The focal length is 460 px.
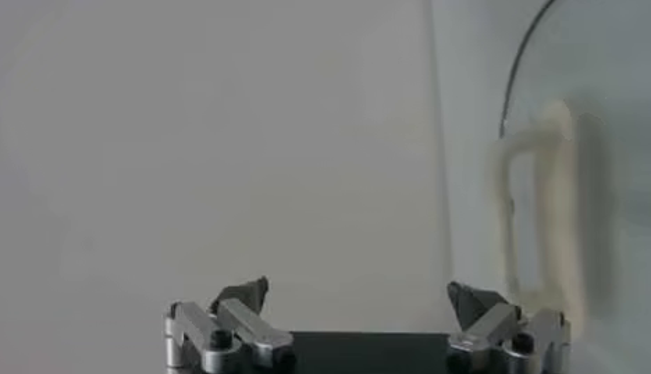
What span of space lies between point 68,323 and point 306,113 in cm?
46.8

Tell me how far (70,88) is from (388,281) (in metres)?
0.519

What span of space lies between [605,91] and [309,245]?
0.458 metres

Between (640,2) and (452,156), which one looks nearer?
(640,2)

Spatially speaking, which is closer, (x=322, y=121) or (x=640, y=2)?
(x=640, y=2)

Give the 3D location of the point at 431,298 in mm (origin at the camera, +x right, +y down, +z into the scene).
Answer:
(152, 158, 649)

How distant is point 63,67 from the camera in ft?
2.085

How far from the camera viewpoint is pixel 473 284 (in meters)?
0.532

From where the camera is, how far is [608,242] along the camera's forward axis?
0.265 meters

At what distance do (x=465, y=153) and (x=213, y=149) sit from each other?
1.112ft

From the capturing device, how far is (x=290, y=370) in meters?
0.147

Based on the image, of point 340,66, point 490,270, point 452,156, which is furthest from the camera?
point 340,66

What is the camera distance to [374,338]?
0.544ft

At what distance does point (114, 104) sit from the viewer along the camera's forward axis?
64.0cm

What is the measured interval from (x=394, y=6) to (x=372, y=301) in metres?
0.407

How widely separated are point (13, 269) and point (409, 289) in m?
0.576

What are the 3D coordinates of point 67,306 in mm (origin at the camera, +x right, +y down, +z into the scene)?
(-378, 175, 684)

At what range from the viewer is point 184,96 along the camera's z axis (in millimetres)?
634

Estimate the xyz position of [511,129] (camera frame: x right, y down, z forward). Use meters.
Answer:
(0.155, -0.048, 0.375)

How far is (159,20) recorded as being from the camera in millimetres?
623

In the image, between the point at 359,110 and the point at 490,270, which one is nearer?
the point at 490,270

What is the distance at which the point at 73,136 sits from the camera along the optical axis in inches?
25.50

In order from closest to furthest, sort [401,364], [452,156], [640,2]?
[401,364]
[640,2]
[452,156]
